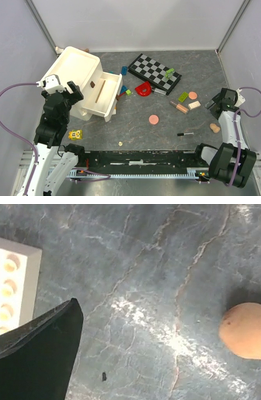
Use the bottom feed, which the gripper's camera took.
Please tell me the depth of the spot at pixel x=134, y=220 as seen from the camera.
Roughly 202 mm from the viewpoint.
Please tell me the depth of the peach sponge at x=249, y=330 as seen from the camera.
Roughly 183 mm from the viewpoint.
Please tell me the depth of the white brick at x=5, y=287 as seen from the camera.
Roughly 212 mm from the viewpoint.
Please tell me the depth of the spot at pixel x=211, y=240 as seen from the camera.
Roughly 195 mm from the viewpoint.
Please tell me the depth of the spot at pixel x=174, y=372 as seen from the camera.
Roughly 233 mm from the viewpoint.
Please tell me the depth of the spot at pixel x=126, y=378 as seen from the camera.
Roughly 243 mm from the viewpoint.
